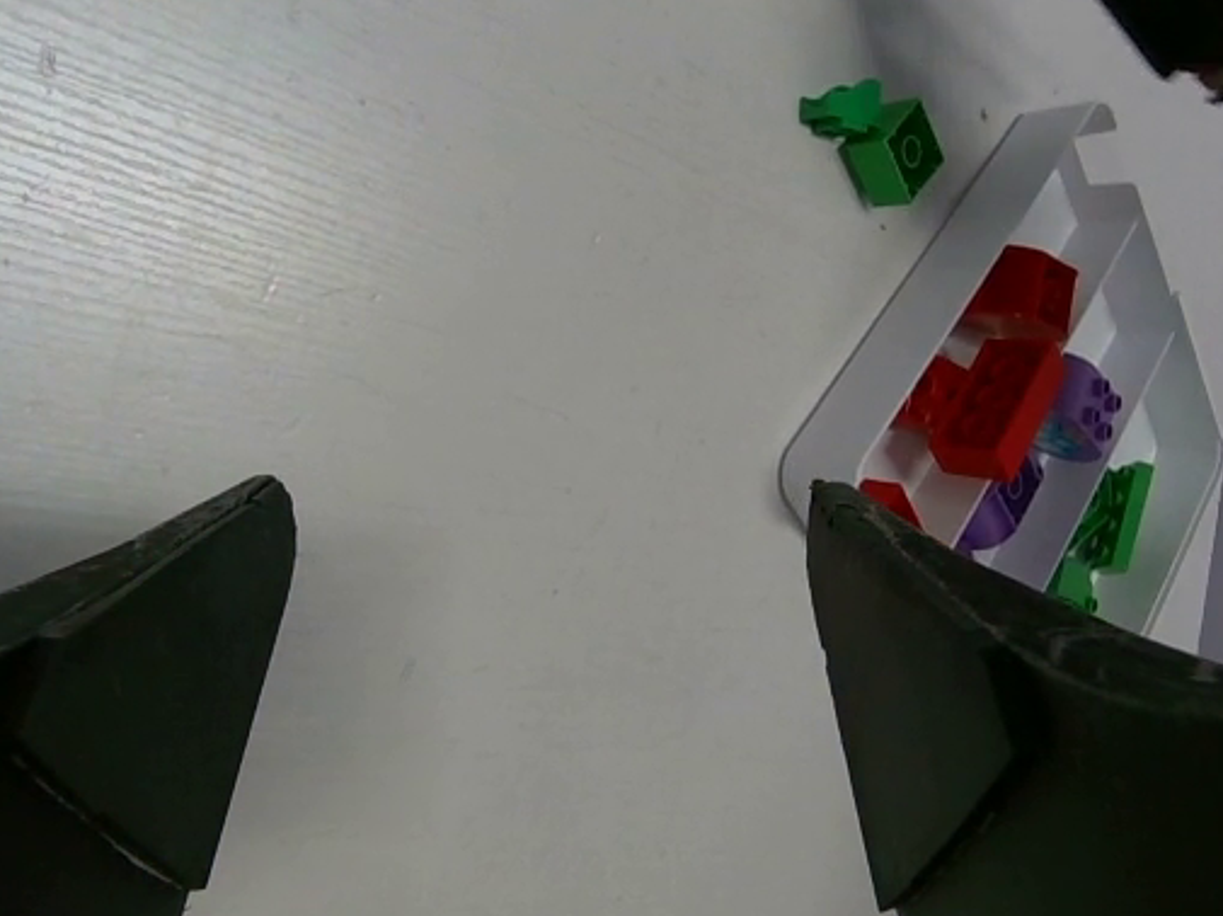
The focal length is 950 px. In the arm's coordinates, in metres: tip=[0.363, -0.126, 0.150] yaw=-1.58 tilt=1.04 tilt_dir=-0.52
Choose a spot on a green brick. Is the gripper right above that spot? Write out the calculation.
Green brick: pixel (897, 156)
Going straight down, the gripper lands at: (237, 442)
Offset right in the picture ≈ 0.258 m
Offset up in the picture ≈ 0.106 m
Picture right, in the arm's axes = (cos(yaw), sin(yaw)) = (cos(-1.58), sin(-1.58)) = (-0.009, -1.000)
Picture up, in the arm's axes = (-sin(yaw), cos(yaw)) = (1.000, -0.009)
Move = offset right × picture right + offset up × picture up = 0.258 × (-0.009, -1.000) + 0.106 × (1.000, -0.009) = (0.104, -0.259) m
New position = tip + move = (0.363, -0.126) + (0.104, -0.259) = (0.467, -0.385) m
Length of the move = √(0.104² + (-0.259)²) = 0.279 m
Lined up (within 0.02 m)? 0.279 ≥ 0.02, so no
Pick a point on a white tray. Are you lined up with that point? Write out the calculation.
White tray: pixel (1030, 197)
Going straight down, the gripper lands at: (237, 442)
Offset right in the picture ≈ 0.338 m
Offset up in the picture ≈ 0.096 m
Picture right, in the arm's axes = (cos(yaw), sin(yaw)) = (cos(-1.58), sin(-1.58)) = (-0.009, -1.000)
Picture up, in the arm's axes = (-sin(yaw), cos(yaw)) = (1.000, -0.009)
Move = offset right × picture right + offset up × picture up = 0.338 × (-0.009, -1.000) + 0.096 × (1.000, -0.009) = (0.093, -0.339) m
New position = tip + move = (0.363, -0.126) + (0.093, -0.339) = (0.456, -0.465) m
Length of the move = √(0.093² + (-0.339)²) = 0.352 m
Lined up (within 0.02 m)? 0.352 ≥ 0.02, so no
